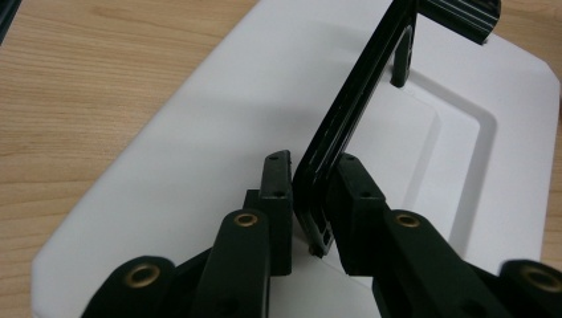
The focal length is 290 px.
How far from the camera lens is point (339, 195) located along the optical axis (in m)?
0.08

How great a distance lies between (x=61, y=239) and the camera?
12.0 centimetres

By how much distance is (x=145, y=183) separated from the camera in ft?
0.45

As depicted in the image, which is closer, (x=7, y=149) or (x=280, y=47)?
(x=7, y=149)

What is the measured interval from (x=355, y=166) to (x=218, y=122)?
0.287 ft

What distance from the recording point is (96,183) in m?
0.13

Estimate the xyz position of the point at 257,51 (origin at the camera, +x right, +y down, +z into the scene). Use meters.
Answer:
(-0.014, -0.066, 0.175)

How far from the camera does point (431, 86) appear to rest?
187 millimetres

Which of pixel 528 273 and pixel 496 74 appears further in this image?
pixel 496 74

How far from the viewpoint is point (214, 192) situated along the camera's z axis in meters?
0.14

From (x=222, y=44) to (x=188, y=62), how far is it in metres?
0.02

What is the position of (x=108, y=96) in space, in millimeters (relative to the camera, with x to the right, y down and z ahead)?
(-90, -33, 149)

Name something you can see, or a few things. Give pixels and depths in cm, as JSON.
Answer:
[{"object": "white lid", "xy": [199, 119], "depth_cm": 15.2}]

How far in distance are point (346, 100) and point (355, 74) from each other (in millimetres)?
10

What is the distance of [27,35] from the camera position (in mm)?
155

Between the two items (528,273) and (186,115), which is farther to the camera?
(186,115)

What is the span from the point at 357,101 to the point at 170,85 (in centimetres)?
11.0

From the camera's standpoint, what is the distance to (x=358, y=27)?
0.20 m
